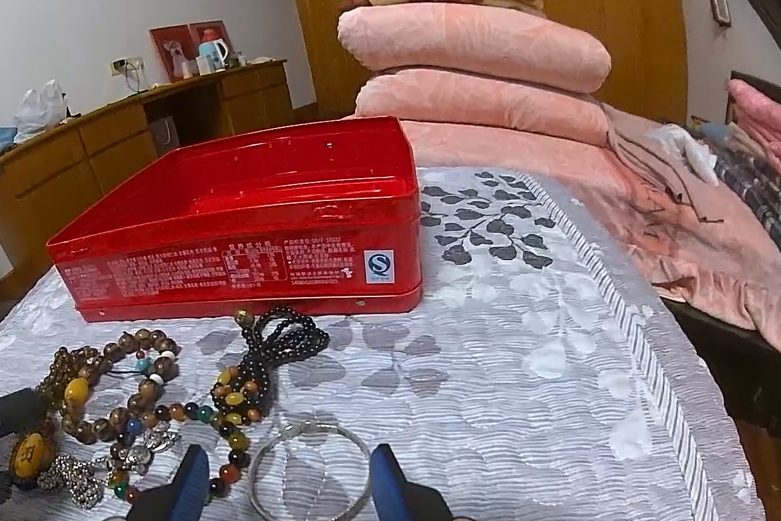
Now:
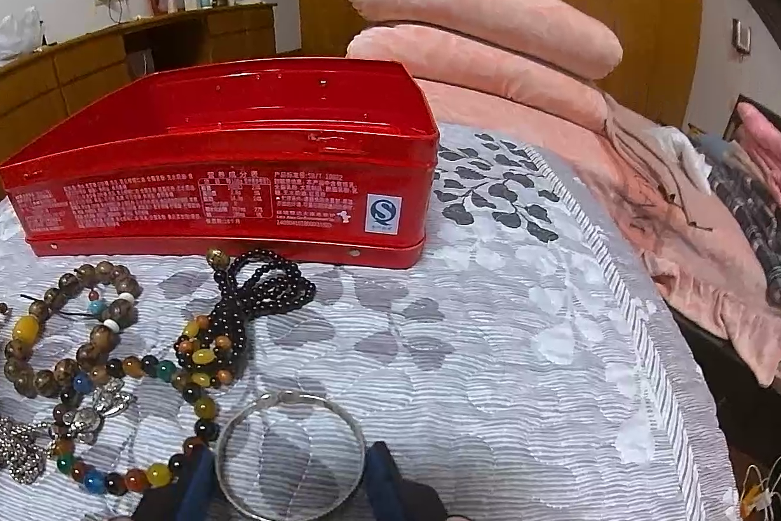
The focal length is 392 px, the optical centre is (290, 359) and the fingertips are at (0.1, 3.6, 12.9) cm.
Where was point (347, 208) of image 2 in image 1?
[349, 265]
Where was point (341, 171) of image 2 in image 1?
[339, 234]
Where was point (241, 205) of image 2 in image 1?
[259, 270]
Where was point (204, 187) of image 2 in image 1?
[228, 258]
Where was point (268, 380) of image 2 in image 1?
[289, 415]
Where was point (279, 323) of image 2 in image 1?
[298, 369]
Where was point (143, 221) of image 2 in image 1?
[178, 289]
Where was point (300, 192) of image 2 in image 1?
[307, 255]
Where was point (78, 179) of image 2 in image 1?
[120, 255]
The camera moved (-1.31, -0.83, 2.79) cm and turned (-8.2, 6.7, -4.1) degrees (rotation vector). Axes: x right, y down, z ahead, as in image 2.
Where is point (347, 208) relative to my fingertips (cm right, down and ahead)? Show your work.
Match in image 1: (349, 265)
Lens distortion: small
With the camera's turn undone = (349, 265) rotated by (8.2, -6.7, 4.1) degrees = (313, 208)
Disparity in x = 313 - 347 = -34 px
Pixels from centre = 313 - 290 = 23 px
Depth = (focal length × move right - pixels from centre × move ahead) / disparity = (392 × (-1.31) - 23 × 2.79) / (-34) = (-513.52 - 64.17) / (-34) = -577.69 / (-34) = 17.0 cm
Right of the camera ≈ 2.7 cm
Down from the camera ≈ -6.9 cm
From the fingertips = (right, down, depth) - fingertips = (2.7, -6.9, 17.0) - (0.1, 3.6, 12.9) = (2.6, -10.5, 4.1) cm
Is that point where the fingertips would close? no
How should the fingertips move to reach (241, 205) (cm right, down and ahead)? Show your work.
Match in image 1: (259, 270)
Lens distortion: too large to triangulate
Estimated depth ≈ 16.8 cm
Right of the camera ≈ -2.2 cm
Down from the camera ≈ -7.0 cm
From the fingertips = (right, down, depth) - fingertips = (-2.2, -7.0, 16.8) - (0.1, 3.6, 12.9) = (-2.3, -10.6, 3.9) cm
Is that point where the fingertips would close? no
